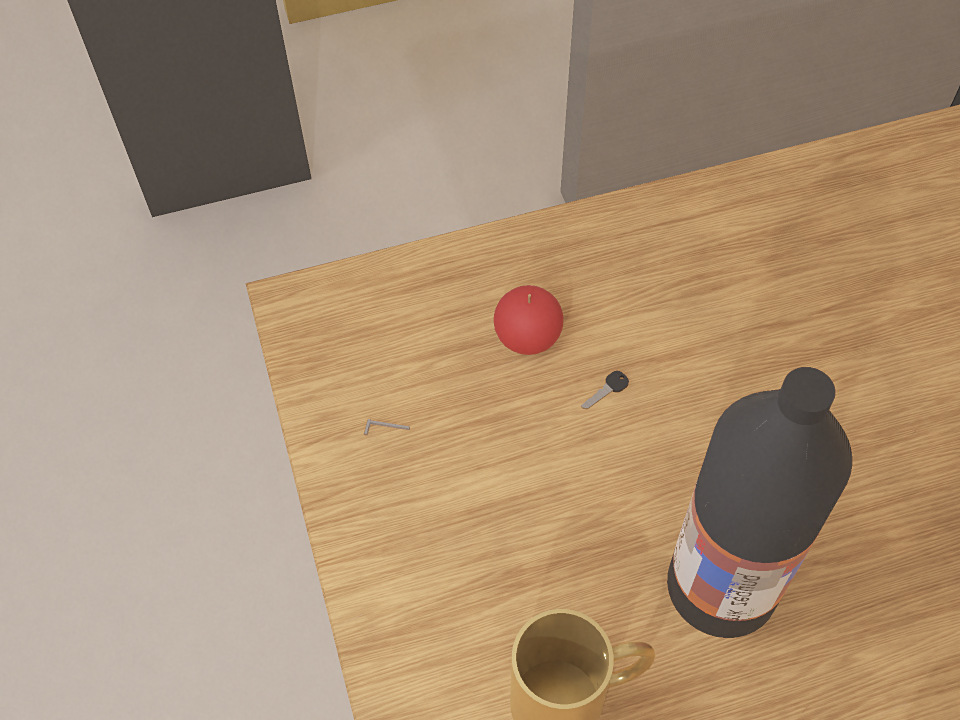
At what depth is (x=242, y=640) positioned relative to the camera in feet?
6.267

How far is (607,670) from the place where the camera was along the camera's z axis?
82.8 cm

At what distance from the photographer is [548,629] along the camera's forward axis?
0.865 m

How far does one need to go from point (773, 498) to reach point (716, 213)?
47.6cm

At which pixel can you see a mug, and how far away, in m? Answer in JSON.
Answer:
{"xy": [568, 667], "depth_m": 0.927}

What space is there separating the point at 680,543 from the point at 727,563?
0.072 meters

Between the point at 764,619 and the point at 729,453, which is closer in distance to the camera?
the point at 729,453

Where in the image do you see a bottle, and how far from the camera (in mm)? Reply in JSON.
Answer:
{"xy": [759, 504], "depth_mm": 743}

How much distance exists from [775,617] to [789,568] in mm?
135

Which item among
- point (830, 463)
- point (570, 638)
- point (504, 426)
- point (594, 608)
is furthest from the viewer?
point (504, 426)

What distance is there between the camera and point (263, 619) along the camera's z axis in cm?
192.7

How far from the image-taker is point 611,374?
3.481 feet

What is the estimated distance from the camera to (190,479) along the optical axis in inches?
80.95

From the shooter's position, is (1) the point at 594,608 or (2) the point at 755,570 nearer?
(2) the point at 755,570

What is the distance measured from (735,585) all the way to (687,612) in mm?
95

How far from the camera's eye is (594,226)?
1150 millimetres

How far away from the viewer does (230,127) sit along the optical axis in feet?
7.237

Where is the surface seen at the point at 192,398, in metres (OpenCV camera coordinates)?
(-0.506, 0.068, 2.138)

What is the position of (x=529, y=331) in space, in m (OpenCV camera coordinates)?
(0.042, -0.024, 1.034)
